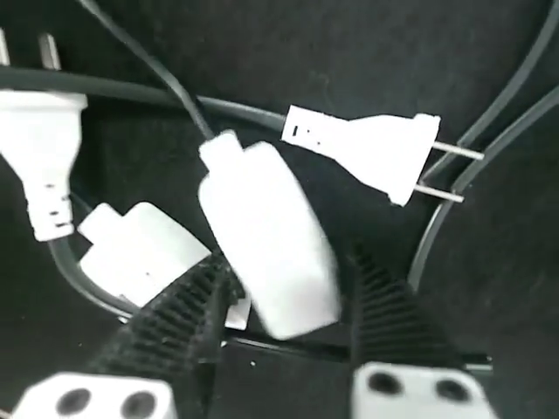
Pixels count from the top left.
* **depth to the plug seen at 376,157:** 4.3 inches
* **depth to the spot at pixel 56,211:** 4.2 inches
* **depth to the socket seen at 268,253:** 4.3 inches
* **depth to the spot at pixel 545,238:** 5.1 inches
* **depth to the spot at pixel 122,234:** 4.8 inches
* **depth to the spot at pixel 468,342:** 5.8 inches
